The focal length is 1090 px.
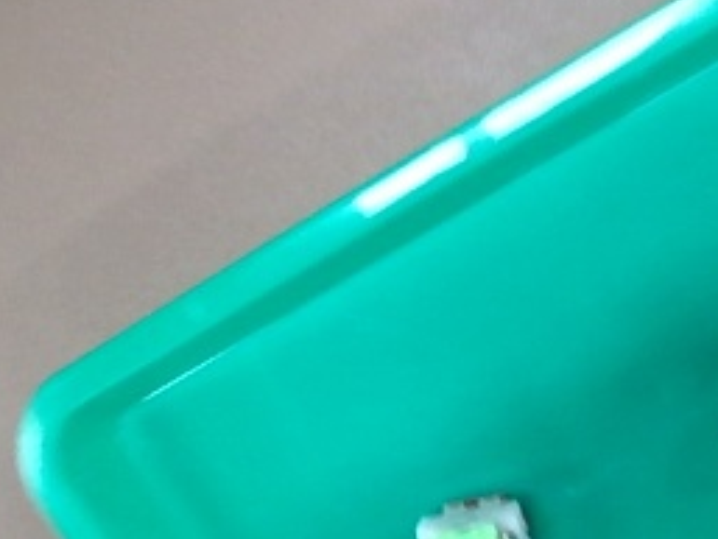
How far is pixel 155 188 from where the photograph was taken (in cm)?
40.2

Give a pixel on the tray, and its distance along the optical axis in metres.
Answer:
[255, 459], 0.412 metres

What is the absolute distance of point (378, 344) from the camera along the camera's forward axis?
0.393m

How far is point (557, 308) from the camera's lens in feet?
1.234

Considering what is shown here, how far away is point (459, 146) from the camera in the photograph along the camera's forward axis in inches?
13.69

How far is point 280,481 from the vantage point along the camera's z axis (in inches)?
16.21

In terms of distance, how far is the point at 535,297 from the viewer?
377mm

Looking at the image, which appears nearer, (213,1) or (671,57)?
(671,57)

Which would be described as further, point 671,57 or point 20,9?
point 20,9

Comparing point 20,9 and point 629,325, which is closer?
point 629,325

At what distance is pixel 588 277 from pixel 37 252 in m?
0.199

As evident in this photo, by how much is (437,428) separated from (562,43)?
144 millimetres

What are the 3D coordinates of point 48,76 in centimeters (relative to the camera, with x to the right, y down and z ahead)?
(-10.6, -6.6, 40.3)

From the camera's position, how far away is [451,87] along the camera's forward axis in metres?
0.371

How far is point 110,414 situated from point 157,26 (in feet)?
0.458

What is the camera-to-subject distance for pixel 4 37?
40.5 cm

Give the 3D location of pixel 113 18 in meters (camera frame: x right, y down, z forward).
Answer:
(-0.082, -0.085, 0.394)

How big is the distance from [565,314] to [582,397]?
0.103ft
